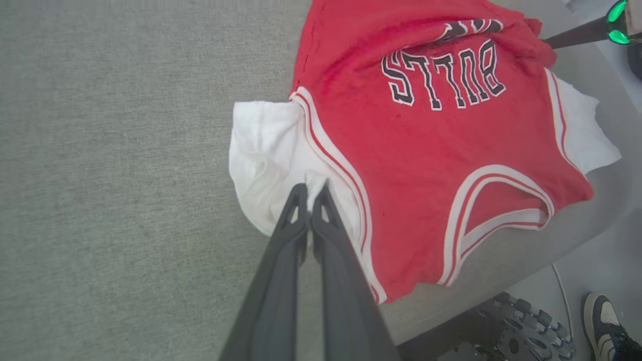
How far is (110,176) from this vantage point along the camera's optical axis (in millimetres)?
148

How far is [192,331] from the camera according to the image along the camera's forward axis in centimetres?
14.4

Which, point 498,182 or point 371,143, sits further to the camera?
point 498,182

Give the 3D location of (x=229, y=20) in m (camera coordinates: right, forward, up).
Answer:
(-0.076, 0.204, 0.128)

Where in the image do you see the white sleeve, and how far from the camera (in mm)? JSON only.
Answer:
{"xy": [261, 145], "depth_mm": 157}

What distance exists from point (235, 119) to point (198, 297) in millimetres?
114

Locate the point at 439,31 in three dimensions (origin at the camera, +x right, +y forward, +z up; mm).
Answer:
(114, 232, 135)

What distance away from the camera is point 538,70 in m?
0.283

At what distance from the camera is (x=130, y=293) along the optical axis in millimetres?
138

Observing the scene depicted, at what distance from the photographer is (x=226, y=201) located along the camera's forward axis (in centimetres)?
16.3

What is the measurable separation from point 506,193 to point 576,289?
84.1cm

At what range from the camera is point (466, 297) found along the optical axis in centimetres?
21.6

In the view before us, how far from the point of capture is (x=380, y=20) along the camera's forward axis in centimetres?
21.2

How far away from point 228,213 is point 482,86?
0.896 ft

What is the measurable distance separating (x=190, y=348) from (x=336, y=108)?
7.48 inches

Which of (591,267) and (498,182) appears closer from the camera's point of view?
(498,182)

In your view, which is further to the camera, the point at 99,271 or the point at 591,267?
the point at 591,267

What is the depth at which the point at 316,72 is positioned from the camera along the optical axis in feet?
0.640
